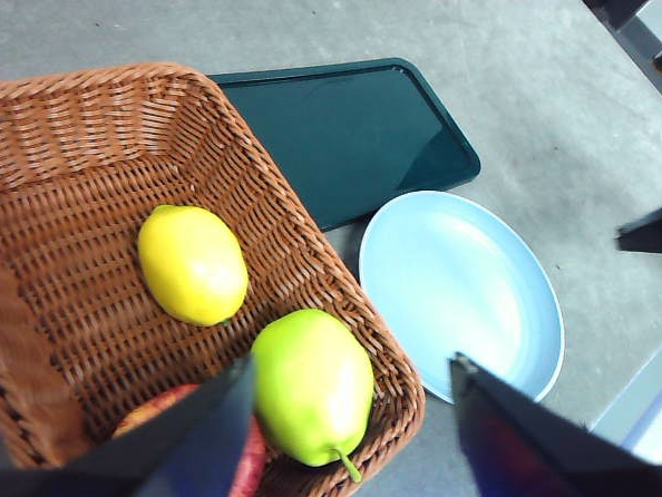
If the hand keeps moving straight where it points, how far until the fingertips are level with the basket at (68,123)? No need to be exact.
Approximately 23 cm.
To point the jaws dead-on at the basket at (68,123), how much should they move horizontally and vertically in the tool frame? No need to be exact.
18 cm left / 4 cm up.
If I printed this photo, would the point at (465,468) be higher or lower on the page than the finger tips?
Lower.
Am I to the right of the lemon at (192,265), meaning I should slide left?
Yes.
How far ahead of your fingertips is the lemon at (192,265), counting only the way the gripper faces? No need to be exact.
Approximately 16 cm.
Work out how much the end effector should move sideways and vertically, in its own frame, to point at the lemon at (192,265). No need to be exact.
9 cm left / 3 cm down.
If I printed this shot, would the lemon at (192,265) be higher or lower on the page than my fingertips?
Higher.
